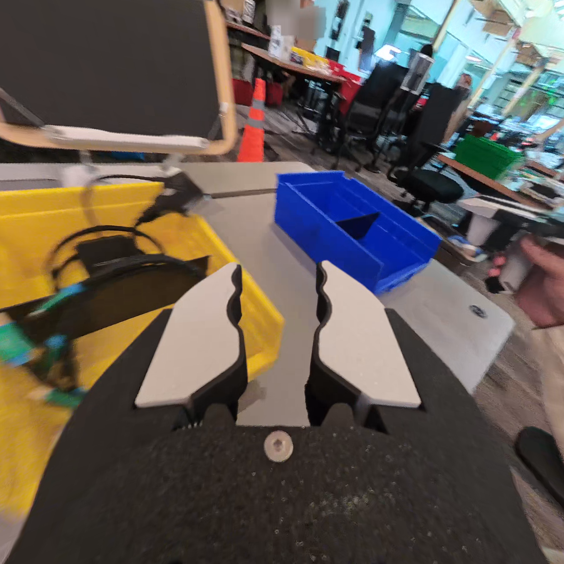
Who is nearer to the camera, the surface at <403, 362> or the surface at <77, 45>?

the surface at <403, 362>

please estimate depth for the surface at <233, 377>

69 mm

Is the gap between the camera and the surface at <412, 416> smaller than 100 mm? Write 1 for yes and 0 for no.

1

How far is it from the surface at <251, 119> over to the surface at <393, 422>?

2153 mm

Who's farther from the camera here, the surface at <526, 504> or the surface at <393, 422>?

the surface at <526, 504>

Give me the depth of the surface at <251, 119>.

1786 mm

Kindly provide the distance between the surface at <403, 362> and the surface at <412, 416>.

16 mm

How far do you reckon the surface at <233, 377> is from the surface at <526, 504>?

1551 mm

